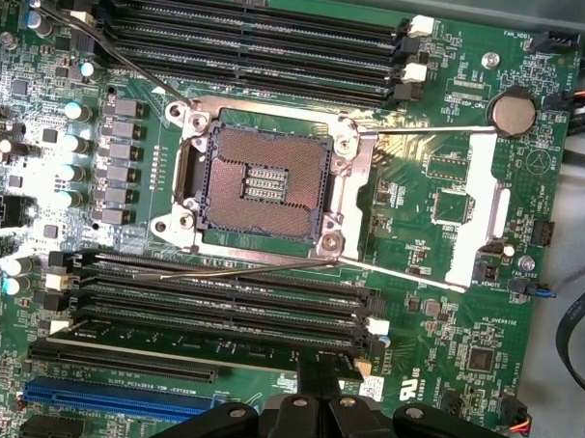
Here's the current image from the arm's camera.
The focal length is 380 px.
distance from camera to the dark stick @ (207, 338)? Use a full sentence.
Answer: The distance from the camera to the dark stick @ (207, 338) comes out to 18.2 cm.
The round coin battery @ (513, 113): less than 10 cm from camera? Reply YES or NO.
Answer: NO.
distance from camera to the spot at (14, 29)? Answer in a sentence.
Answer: The spot at (14, 29) has a depth from the camera of 18.0 cm.
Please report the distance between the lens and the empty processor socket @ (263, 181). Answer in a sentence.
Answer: From the lens, the empty processor socket @ (263, 181) is about 18.5 cm away.
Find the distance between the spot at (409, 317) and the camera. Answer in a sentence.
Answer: The spot at (409, 317) appears at a camera distance of 19.1 cm.
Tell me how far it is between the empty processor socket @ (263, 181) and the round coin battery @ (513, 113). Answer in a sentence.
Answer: The estimated distance from the round coin battery @ (513, 113) to the empty processor socket @ (263, 181) is 12.4 cm.
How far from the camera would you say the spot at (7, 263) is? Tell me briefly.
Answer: The depth of the spot at (7, 263) is 17.7 cm.
